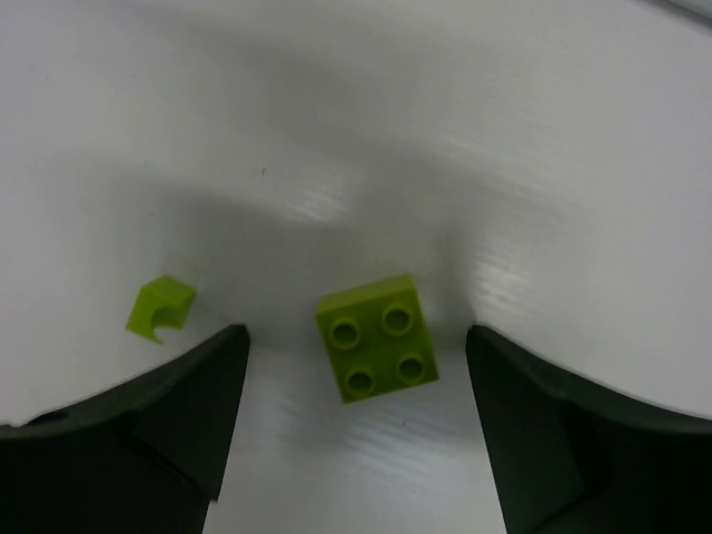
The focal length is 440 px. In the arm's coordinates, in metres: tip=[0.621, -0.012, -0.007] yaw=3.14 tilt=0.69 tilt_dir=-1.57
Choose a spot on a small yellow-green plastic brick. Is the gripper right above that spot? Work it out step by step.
Small yellow-green plastic brick: at (372, 325)
Spot straight below the gripper: (355, 336)
Gap right in the picture ≈ 0.005 m
Gap up in the picture ≈ 0.008 m
Picture right, in the arm's axes = (cos(yaw), sin(yaw)) = (cos(3.14), sin(3.14)) = (-1.000, 0.002)
Picture up, in the arm's axes = (-sin(yaw), cos(yaw)) = (-0.002, -1.000)
Move = gap right × picture right + gap up × picture up = 0.005 × (-1.000, 0.002) + 0.008 × (-0.002, -1.000) = (-0.005, -0.008) m
New position = tip + move = (0.621, -0.012) + (-0.005, -0.008) = (0.616, -0.020) m
Length of the move = √((-0.005)² + (-0.008)²) = 0.009 m
Lined up (within 0.02 m)? 0.009 < 0.02, so yes
